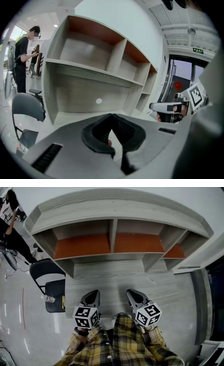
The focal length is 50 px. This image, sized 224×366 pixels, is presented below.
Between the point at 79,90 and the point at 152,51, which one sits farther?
the point at 152,51

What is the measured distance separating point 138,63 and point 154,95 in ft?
4.084

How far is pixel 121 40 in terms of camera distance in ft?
0.759

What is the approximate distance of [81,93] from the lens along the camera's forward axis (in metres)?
0.326

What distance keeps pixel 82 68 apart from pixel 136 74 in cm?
47.0

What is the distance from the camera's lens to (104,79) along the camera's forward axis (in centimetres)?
35.6

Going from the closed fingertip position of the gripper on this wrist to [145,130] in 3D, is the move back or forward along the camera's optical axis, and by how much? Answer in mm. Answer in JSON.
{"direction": "back", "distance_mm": 70}

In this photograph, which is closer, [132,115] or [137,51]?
[137,51]

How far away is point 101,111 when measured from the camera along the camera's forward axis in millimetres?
458

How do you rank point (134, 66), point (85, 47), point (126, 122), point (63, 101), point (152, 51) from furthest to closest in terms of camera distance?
point (152, 51) > point (134, 66) > point (63, 101) > point (85, 47) > point (126, 122)

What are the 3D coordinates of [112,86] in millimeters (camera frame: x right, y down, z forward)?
(1, -20, 427)

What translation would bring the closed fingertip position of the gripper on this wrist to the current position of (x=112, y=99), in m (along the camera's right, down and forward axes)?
(-0.010, 0.046, 0.366)

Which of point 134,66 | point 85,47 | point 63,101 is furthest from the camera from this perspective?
point 134,66

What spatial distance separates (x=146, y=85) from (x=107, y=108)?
0.571 metres

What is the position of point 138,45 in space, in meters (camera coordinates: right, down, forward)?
(0.260, -0.444, 0.411)

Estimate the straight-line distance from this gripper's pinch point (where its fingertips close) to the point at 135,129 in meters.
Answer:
0.066

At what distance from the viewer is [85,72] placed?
0.280m

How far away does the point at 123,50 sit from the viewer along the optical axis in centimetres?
22.6

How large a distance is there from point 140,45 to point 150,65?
0.243 metres

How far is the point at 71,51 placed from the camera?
21.4cm

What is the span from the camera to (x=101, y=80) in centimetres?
35.1

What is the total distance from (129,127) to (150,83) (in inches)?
27.95

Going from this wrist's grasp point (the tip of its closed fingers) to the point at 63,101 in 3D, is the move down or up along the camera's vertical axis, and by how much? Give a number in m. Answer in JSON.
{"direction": "down", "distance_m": 0.032}

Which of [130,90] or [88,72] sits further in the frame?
[130,90]

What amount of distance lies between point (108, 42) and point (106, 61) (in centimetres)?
13.2

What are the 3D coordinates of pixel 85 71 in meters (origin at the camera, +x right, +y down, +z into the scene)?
(-0.154, -0.103, 0.277)

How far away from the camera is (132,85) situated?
1.696ft
